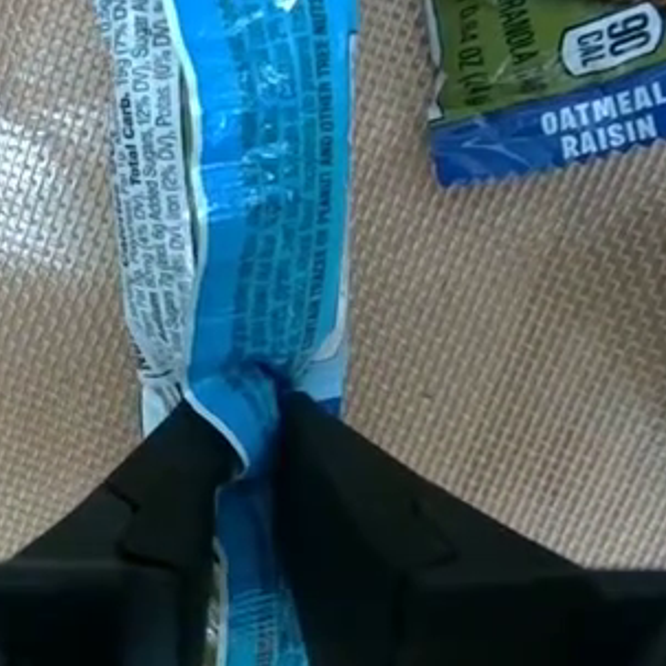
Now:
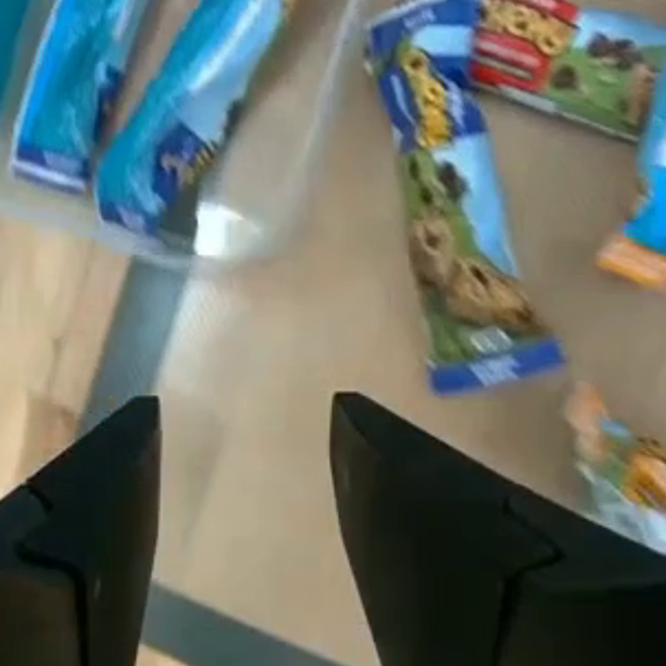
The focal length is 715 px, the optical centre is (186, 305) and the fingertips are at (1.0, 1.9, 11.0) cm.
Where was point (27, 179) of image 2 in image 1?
out of view
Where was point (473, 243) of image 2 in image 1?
out of view
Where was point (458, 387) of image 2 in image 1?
[492, 171]
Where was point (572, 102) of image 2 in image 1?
out of view
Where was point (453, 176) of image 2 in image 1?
out of view
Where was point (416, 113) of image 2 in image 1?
out of view
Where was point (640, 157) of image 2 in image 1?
out of view
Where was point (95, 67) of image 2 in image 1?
out of view
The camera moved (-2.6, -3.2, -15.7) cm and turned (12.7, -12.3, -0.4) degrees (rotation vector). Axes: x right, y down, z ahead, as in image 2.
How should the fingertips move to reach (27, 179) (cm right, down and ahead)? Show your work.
Match in image 1: out of view, so can't triangulate
Estimated depth ≈ 28.8 cm
Right of the camera = (x − centre x) × depth ÷ focal length = (27 − 186) × 28.8 ÷ 715 = -6.4 cm
Down from the camera = (y − centre y) × depth ÷ focal length = (179 − 305) × 28.8 ÷ 715 = -5.1 cm
Offset = (right, down, depth) − fingertips = (-6.4, -5.1, 28.8) − (1.0, 1.9, 11.0) = (-7.4, -7.0, 17.8) cm
Would closing now pinch that exact spot? no
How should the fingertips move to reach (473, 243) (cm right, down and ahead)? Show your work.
Match in image 1: out of view, so can't triangulate
Estimated depth ≈ 24.5 cm
Right of the camera = (x − centre x) × depth ÷ focal length = (473 − 186) × 24.5 ÷ 715 = 9.8 cm
Down from the camera = (y − centre y) × depth ÷ focal length = (243 − 305) × 24.5 ÷ 715 = -2.1 cm
Offset = (right, down, depth) − fingertips = (9.8, -2.1, 24.5) − (1.0, 1.9, 11.0) = (8.8, -4.0, 13.5) cm
Would closing now pinch that exact spot? no
